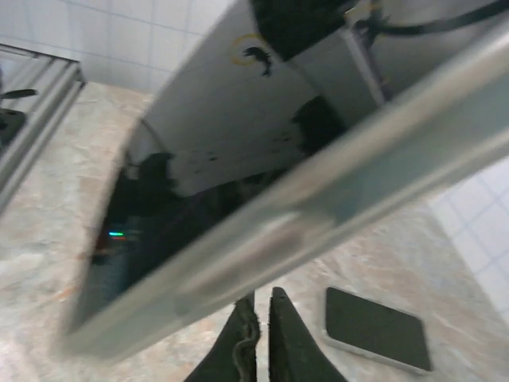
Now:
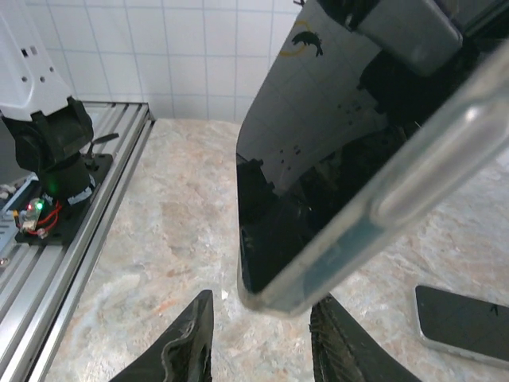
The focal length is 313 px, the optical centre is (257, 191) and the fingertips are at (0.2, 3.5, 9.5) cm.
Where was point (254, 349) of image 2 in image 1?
[162, 342]
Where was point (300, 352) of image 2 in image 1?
[209, 345]
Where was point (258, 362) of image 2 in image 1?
[164, 355]
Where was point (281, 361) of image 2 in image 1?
[189, 354]
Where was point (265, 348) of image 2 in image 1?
[173, 341]
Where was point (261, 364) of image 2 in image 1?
[167, 357]
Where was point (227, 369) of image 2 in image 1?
[130, 362]
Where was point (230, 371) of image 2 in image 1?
[134, 363]
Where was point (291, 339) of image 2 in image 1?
[202, 332]
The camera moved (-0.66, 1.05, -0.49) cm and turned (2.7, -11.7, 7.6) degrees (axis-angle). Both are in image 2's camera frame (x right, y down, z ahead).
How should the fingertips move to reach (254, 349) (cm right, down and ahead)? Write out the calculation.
In image 1: (162, 342)
Lens distortion: small
With the camera's turn undone = (162, 342) rotated by (-2.7, 11.7, -7.6) degrees = (248, 362)
Shift in y = 362 − 349 = 13 px
Pixels from centre = 362 − 191 = 171 px
Depth = (focal length × move down − pixels from centre × move ahead) ÷ shift = (313 × 1.05 − 171 × (-0.49)) ÷ 13 = (328.65 − (-83.79)) ÷ 13 = 412.44 ÷ 13 = 31.7 cm
Right of the camera = (x − centre x) × depth ÷ focal length = (254 − 257) × 31.7 ÷ 313 = -0.3 cm
Down from the camera = (y − centre y) × depth ÷ focal length = (349 − 191) × 31.7 ÷ 313 = 16.0 cm
Offset = (right, down, depth) − fingertips = (-0.3, 16.0, 31.7) − (0.2, 3.5, 9.5) = (-0.5, 12.5, 22.2) cm
Is that point where the fingertips would close? no
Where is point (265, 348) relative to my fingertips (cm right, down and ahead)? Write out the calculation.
In image 1: (173, 341)
Lens distortion: small
With the camera's turn undone = (173, 341) rotated by (-2.7, 11.7, -7.6) degrees = (259, 361)
Shift in y = 361 − 348 = 13 px
Pixels from centre = 361 − 191 = 170 px
Depth = (focal length × move down − pixels from centre × move ahead) ÷ shift = (313 × 1.05 − 170 × (-0.49)) ÷ 13 = (328.65 − (-83.3)) ÷ 13 = 411.95 ÷ 13 = 31.7 cm
Right of the camera ≈ 0.8 cm
Down from the camera ≈ 16.1 cm
Offset = (right, down, depth) − fingertips = (0.8, 16.1, 31.7) − (0.2, 3.5, 9.5) = (0.6, 12.6, 22.2) cm
Is that point where the fingertips would close? no
